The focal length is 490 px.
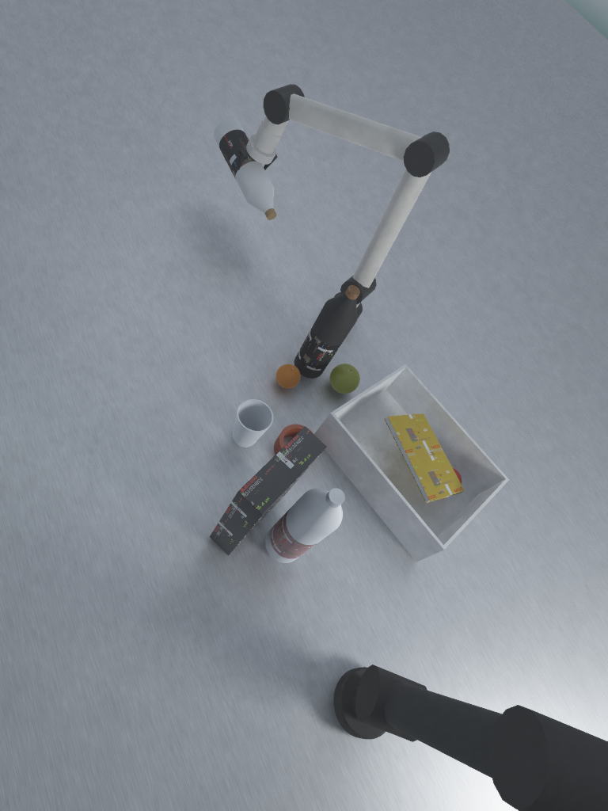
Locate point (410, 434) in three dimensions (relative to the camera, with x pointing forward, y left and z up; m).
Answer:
(1.224, -0.267, -0.072)

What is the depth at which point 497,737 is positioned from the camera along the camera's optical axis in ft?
1.803

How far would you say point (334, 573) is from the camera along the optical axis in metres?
1.102

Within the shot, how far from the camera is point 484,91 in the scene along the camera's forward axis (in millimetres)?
2803

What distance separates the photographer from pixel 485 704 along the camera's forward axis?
3.506 feet

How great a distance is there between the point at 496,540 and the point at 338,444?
1.661 feet

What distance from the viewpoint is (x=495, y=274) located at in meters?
1.911

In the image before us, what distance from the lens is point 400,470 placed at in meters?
1.297

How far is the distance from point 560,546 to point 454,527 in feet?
1.304

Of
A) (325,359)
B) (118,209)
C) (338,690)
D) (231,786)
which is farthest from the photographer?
(118,209)

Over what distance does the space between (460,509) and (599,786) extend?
0.833 meters

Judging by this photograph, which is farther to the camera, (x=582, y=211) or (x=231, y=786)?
(x=582, y=211)

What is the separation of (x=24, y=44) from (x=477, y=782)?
2.461m

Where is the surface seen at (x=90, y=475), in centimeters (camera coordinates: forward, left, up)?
(103.2, 45.0, -14.8)

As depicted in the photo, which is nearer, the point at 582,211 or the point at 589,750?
the point at 589,750

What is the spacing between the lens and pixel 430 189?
2.066m

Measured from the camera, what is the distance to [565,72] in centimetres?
347.6
